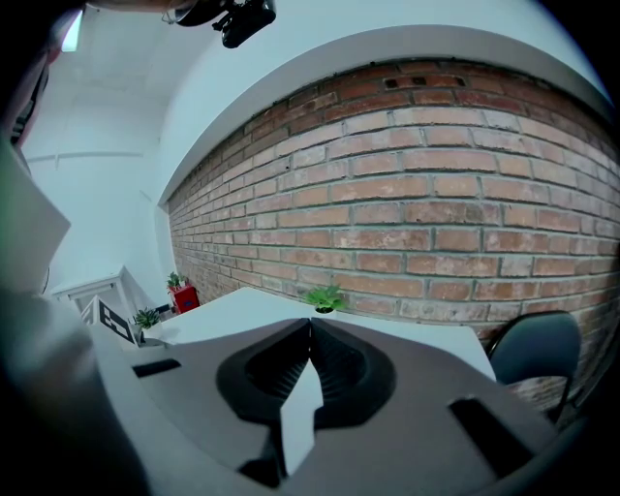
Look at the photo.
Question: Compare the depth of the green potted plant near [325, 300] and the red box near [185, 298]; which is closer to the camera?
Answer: the green potted plant

